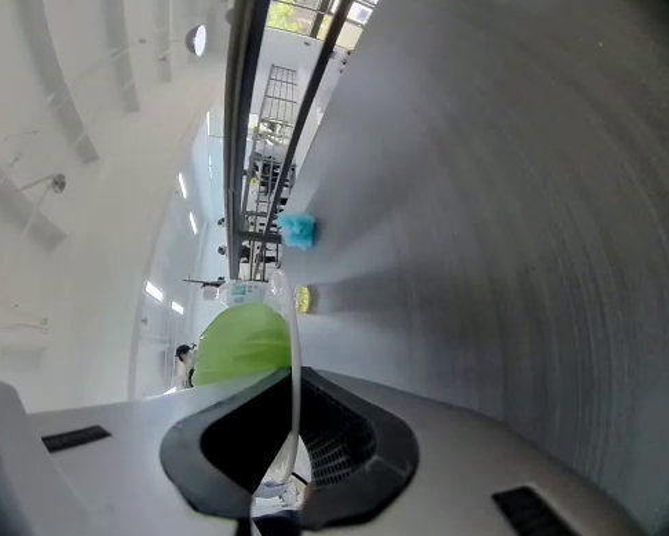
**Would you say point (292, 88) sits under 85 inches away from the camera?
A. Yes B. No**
B. No

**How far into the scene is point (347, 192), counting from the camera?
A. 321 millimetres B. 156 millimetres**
A. 321 millimetres

